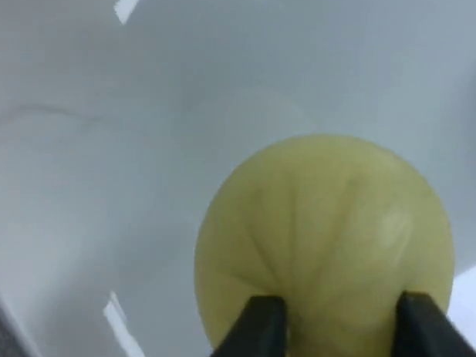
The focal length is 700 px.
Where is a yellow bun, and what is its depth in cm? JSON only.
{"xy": [325, 233], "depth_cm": 10.8}
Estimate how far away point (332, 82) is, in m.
0.181
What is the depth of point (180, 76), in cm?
16.9
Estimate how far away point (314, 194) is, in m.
0.112
